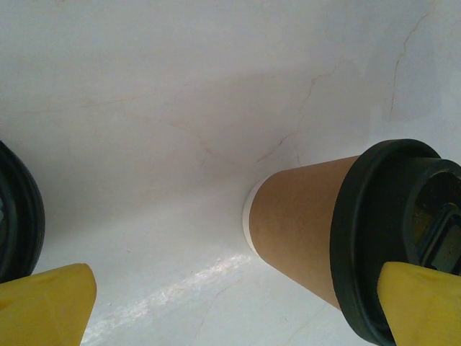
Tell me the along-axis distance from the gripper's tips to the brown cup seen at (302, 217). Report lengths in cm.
3.6 centimeters
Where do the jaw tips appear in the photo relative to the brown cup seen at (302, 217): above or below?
below
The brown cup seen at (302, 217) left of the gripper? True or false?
false
